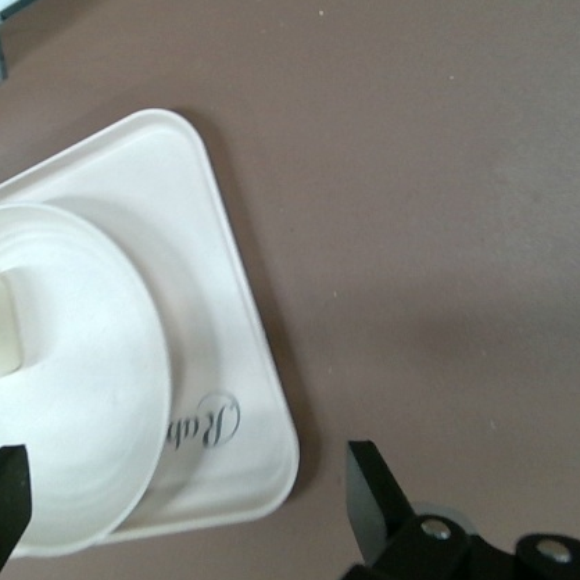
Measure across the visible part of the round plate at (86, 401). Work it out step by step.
True size ≈ 20.5 cm
Opposite edges: (37, 206), (37, 554)
Size in the image = 554 - 206 = 348 px
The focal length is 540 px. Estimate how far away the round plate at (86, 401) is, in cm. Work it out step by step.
Distance from the camera = focal length * true size / size in the image = 540 * 20.5 / 348 = 31.8 cm
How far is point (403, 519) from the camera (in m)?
0.112
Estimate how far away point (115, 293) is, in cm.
31.3
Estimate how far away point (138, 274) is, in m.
0.304
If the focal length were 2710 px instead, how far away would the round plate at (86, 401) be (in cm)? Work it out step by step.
Distance from the camera = focal length * true size / size in the image = 2710 * 20.5 / 348 = 159.6 cm
